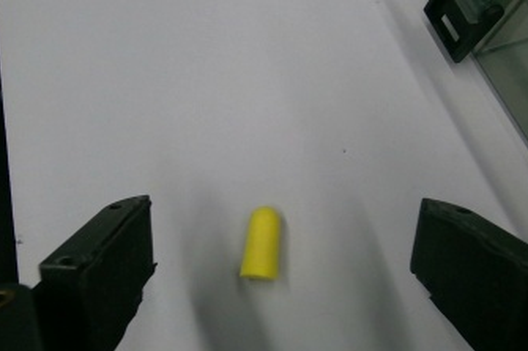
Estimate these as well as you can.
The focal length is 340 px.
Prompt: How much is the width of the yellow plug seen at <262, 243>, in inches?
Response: 0.4 in.

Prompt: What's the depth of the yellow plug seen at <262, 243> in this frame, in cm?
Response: 11.2 cm.

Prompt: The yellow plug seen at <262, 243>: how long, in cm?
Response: 2.4 cm.

